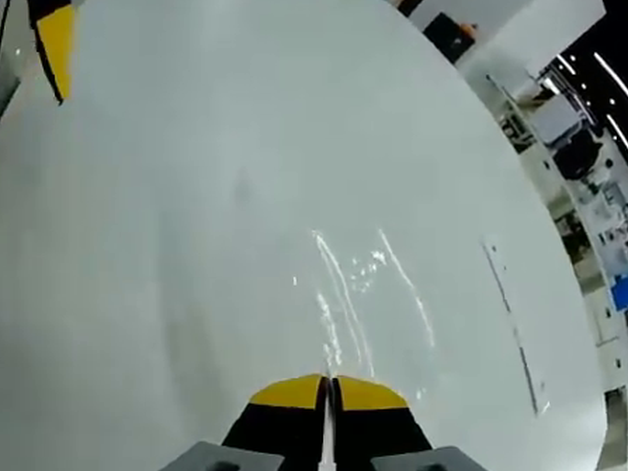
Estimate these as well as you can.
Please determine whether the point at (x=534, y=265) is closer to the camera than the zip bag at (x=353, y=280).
No.

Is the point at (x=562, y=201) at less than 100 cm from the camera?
No.

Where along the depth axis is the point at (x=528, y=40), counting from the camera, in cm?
160.1

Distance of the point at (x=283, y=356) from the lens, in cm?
18.8

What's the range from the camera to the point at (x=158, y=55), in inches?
10.0

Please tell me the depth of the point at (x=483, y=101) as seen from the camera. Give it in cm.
222.4

